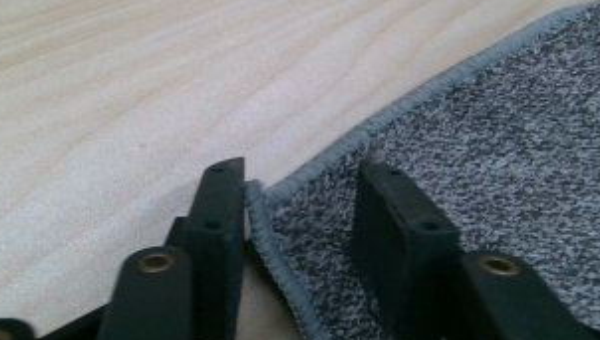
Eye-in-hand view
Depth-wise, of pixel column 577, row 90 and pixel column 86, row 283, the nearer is pixel column 86, row 283.
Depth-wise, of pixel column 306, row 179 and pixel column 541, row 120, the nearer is pixel column 306, row 179.
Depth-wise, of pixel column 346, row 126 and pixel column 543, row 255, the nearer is pixel column 543, row 255.
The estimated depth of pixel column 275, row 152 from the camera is 4.9 inches.
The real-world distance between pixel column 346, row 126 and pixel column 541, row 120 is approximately 2.2 inches.
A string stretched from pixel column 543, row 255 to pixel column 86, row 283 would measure 4.2 inches.
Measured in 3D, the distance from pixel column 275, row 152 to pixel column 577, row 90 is 3.9 inches.
